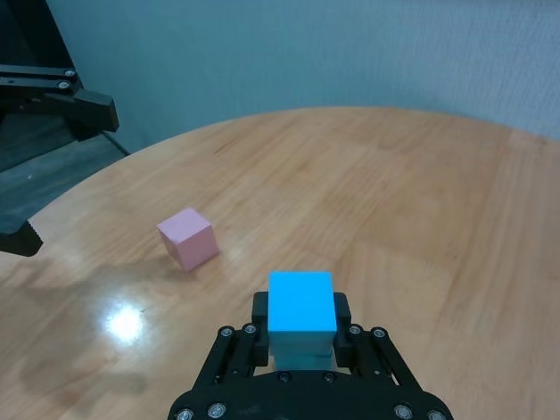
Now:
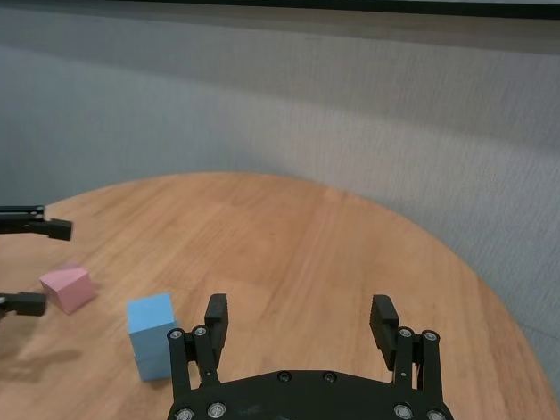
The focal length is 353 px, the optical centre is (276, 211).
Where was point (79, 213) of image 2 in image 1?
[199, 149]
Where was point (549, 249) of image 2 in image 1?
out of view
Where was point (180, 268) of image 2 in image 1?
[319, 227]
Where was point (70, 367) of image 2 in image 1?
[192, 344]
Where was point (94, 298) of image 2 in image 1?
[217, 255]
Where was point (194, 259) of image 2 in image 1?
[336, 217]
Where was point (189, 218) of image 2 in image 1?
[325, 162]
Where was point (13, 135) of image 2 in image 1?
[137, 73]
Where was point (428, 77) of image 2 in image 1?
out of view
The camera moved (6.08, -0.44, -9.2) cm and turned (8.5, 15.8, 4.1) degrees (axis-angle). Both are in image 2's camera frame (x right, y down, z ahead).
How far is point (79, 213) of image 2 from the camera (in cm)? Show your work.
In image 1: (199, 149)
Lens distortion: small
Corrected for the turn = (199, 149) rotated by (-8.5, -15.8, -4.1) degrees = (87, 208)
Disparity in x = 87 - 79 = 8 px, too small to triangulate
Estimated depth: about 46.5 cm
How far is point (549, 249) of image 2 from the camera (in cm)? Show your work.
In image 1: out of view, so can't triangulate
Estimated depth: about 40.6 cm
